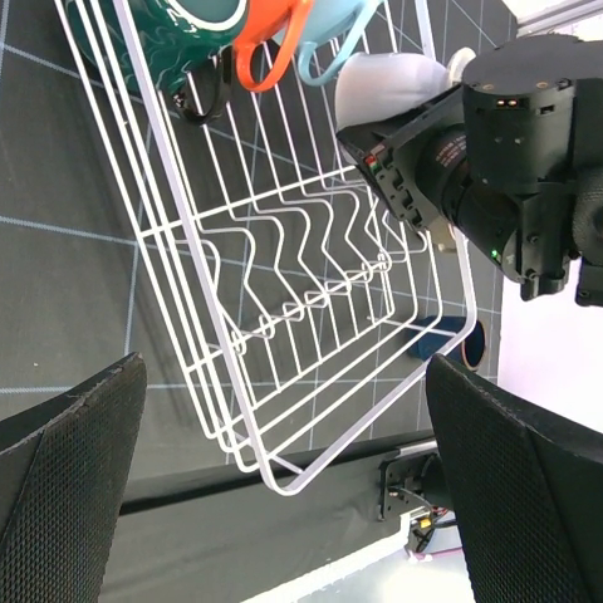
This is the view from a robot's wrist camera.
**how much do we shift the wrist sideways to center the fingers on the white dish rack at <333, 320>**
Right by 2 inches

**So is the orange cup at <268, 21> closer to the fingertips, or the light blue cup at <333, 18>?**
The orange cup

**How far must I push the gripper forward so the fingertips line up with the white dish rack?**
About 10 inches

